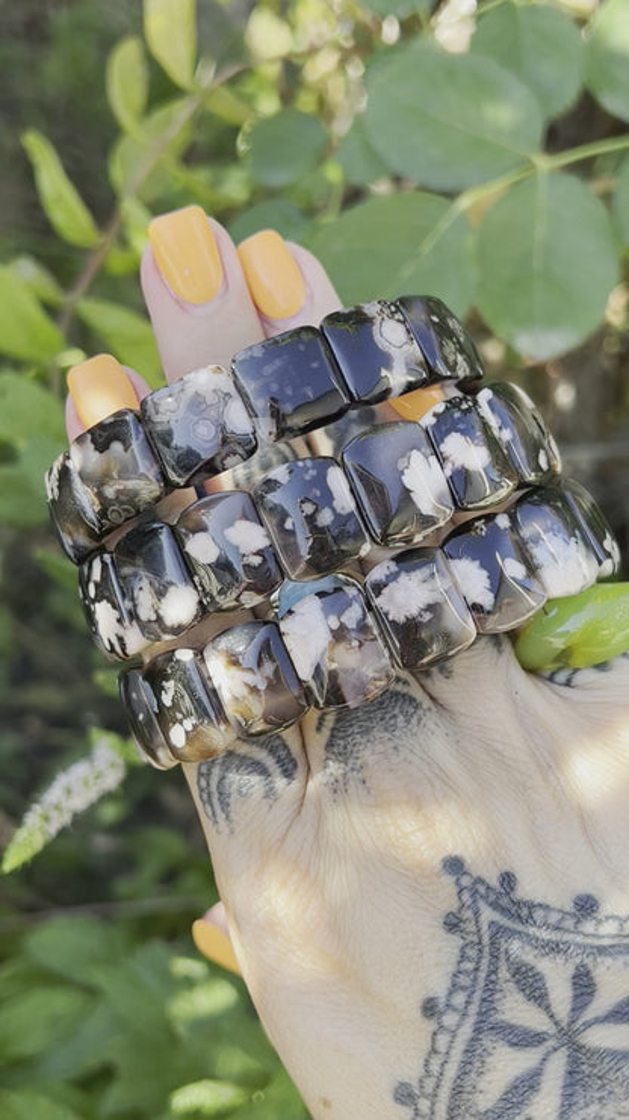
**Question:** Estimate how far from the lens the agate bracelet at (369, 628) is. I need it in cm.
**Answer:** The depth is 22.8 cm.

**Question:** I want to know how far the agate bracelet at (369, 628) is from the polished stone bead at (334, 642). I need it in cm.
**Answer:** Just about 0.5 cm.

**Question:** quick check: the polished stone bead at (334, 642) or the point at (124, 90) closer to cam?
**Answer:** The polished stone bead at (334, 642), I think.

**Question:** How far is the point at (443, 600) from the yellow nail polish at (186, 253) in cm?
**Answer:** Roughly 6.5 cm.

**Question:** Depth estimate for the yellow nail polish at (186, 253), please. I need it in cm.
**Answer:** The camera is 24.3 cm from the yellow nail polish at (186, 253).

